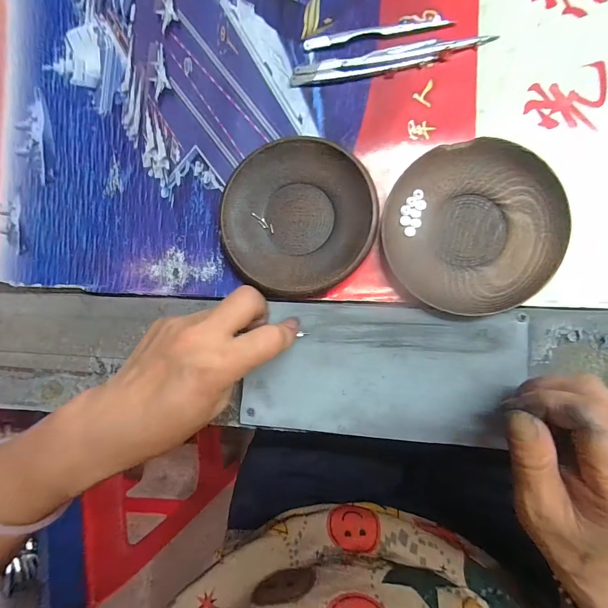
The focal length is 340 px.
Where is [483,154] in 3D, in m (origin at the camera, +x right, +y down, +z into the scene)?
(0.123, -0.103, 0.230)

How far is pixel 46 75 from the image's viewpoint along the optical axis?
29.6 cm

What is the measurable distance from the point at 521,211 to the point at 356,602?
28.0 cm

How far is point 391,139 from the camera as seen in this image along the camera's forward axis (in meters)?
0.249

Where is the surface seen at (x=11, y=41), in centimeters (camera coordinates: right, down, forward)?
(-26.4, -23.6, 30.3)

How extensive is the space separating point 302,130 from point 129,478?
1068 millimetres

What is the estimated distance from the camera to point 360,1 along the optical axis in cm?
25.6

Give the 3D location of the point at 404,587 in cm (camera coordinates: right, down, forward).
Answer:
(7.0, 19.7, 23.4)

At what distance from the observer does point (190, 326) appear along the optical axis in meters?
0.198

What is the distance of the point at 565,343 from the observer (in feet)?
0.752

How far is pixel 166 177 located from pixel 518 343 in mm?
294

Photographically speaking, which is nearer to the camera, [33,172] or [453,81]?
[453,81]

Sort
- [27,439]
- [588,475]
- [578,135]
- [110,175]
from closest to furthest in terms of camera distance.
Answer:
[588,475] → [27,439] → [578,135] → [110,175]

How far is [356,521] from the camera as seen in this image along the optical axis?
0.309m

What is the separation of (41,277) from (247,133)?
8.54 inches

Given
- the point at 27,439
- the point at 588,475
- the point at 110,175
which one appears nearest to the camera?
the point at 588,475

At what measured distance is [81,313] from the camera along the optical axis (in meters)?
0.293

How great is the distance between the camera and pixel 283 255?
0.253 metres

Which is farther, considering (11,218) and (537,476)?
(11,218)

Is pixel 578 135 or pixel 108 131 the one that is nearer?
pixel 578 135

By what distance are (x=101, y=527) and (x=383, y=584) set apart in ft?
1.538

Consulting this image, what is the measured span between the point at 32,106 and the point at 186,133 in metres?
0.153

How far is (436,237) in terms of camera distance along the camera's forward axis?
0.787 feet
